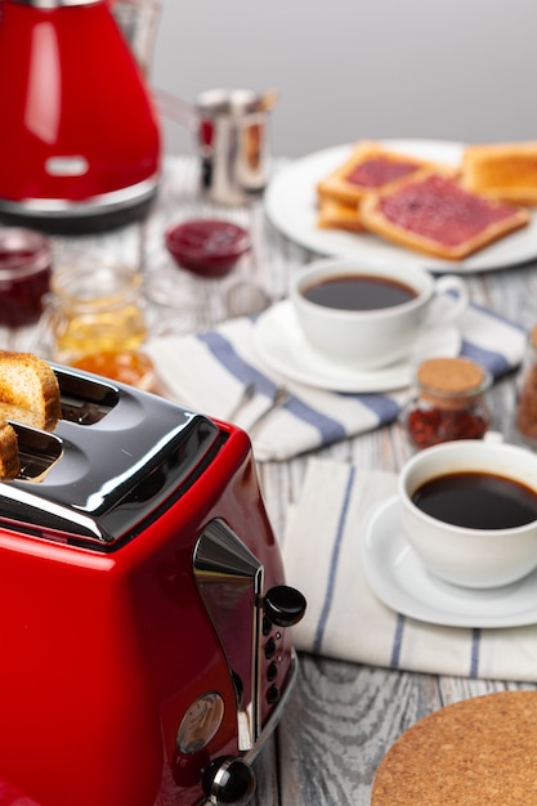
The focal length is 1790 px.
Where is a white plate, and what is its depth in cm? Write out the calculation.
Location: (323, 372)
Opposite edges: (254, 344), (455, 354)
Span in pixels = sqrt((455 - 254)^2 + (354 - 344)^2) = 201 px
Real span: about 15.1 cm
Distance from the camera = focal length * real span / span in pixels = 1790 * 15.1 / 201 = 134.5 cm
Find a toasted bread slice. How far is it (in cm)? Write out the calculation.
Location: (439, 216)
Opposite edges: (361, 207), (526, 224)
Span in pixels = sqrt((526 - 361)^2 + (224 - 207)^2) = 166 px
Real span: about 13.9 cm
Distance from the camera = focal length * real span / span in pixels = 1790 * 13.9 / 166 = 149.9 cm
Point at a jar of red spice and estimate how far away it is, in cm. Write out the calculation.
Location: (447, 402)
Opposite edges: (412, 446), (478, 365)
Span in pixels = sqrt((478 - 412)^2 + (446 - 365)^2) = 104 px
Real span: about 7.2 cm
Distance from the camera = focal length * real span / span in pixels = 1790 * 7.2 / 104 = 123.9 cm
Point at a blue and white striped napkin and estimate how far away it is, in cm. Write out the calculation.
Location: (305, 406)
Opposite edges: (164, 393), (519, 362)
Span in pixels = sqrt((519 - 164)^2 + (393 - 362)^2) = 356 px
Real span: about 26.3 cm
Distance from the camera = focal length * real span / span in pixels = 1790 * 26.3 / 356 = 132.2 cm
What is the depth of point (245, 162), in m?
1.598
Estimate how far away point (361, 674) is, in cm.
107.1
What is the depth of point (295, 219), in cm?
155.1
